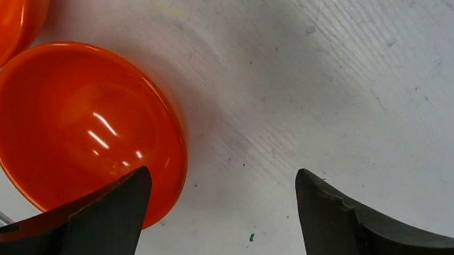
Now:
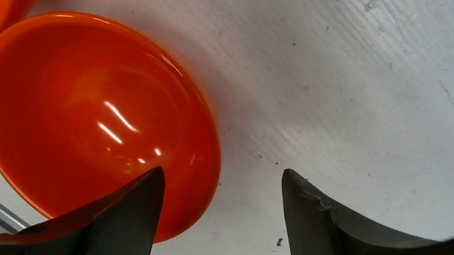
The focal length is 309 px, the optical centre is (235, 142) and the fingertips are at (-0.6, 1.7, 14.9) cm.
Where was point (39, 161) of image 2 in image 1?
[38, 164]
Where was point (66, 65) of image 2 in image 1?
[62, 84]
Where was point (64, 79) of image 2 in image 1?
[60, 95]
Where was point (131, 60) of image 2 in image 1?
[116, 78]
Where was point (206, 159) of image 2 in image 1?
[177, 162]
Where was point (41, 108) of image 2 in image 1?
[40, 119]
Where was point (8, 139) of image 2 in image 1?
[12, 147]
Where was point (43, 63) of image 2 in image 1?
[43, 82]
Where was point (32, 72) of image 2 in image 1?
[33, 90]
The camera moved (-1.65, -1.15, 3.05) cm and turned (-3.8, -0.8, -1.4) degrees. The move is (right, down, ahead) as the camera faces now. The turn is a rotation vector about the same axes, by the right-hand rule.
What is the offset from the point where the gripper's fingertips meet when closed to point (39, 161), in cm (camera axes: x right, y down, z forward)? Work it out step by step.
Match in image 1: (38, 164)
Lens distortion: small
With the camera's turn undone = (38, 164) rotated by (3.8, 0.8, 1.4) degrees = (44, 139)
Disparity in y = 139 - 161 = -22 px
Pixels from centre = 139 - 142 = -3 px
Depth = (focal length × move down - pixels from centre × move ahead) / disparity = (309 × (-1.15) - (-3) × 3.05) / (-22) = (-355.35 - (-9.15)) / (-22) = -346.2 / (-22) = 15.7 cm
Right of the camera = (x - centre x) × depth / focal length = (39 - 235) × 15.7 / 309 = -10.0 cm
Down from the camera = (y - centre y) × depth / focal length = (161 - 142) × 15.7 / 309 = 1.0 cm
Offset = (right, down, depth) - fingertips = (-10.0, 1.0, 15.7) - (-0.6, 1.7, 14.9) = (-9.4, -0.7, 0.8) cm
Is that point where the fingertips would close? no
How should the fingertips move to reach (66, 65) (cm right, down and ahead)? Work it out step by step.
Match in image 1: (62, 84)
Lens distortion: small
With the camera's turn undone = (62, 84) rotated by (3.8, 0.8, 1.4) degrees = (67, 59)
Disparity in y = 59 - 65 = -6 px, too small to triangulate
Depth ≈ 14.6 cm
Right of the camera = (x - centre x) × depth / focal length = (66 - 235) × 14.6 / 309 = -8.0 cm
Down from the camera = (y - centre y) × depth / focal length = (65 - 142) × 14.6 / 309 = -3.6 cm
Offset = (right, down, depth) - fingertips = (-8.0, -3.6, 14.6) - (-0.6, 1.7, 14.9) = (-7.4, -5.3, -0.3) cm
Is that point where the fingertips would close? no
